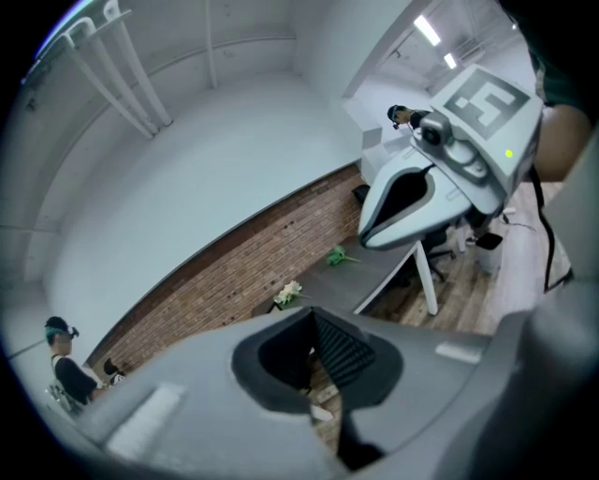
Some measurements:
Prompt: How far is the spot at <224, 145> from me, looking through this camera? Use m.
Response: roughly 1.032 m

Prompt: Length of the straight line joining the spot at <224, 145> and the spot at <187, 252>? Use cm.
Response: roughly 97.0 cm

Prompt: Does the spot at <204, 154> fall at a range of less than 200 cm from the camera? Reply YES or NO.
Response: YES

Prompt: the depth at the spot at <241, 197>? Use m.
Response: roughly 1.068 m

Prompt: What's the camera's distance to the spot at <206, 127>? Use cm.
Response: roughly 97.7 cm

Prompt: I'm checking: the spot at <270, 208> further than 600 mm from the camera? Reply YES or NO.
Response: YES

